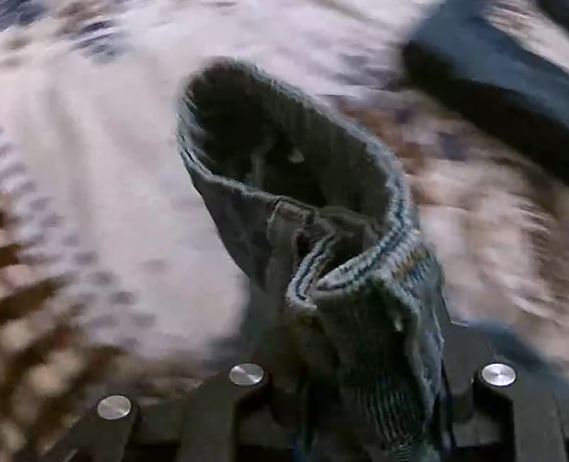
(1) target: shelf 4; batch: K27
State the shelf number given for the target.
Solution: Shelf 4
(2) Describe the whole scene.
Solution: A dark gripper with shiny round metal fasteners holds a bunched piece of dark grey-blue, denim-like fabric with pale stitched edges. Behind it is a blurred, patterned surface in cream, brown and bluish tones. Another dark object extends in from the upper right.
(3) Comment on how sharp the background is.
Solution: Blurry, apparently from motion
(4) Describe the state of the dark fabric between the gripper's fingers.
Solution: Bunched up and pinched, with an open loop at the top
(5) How much distance separates the camera from the dark folded garment at pixel (522, 104)? Answer in a sentence.
Solution: I'd say 419 mm.
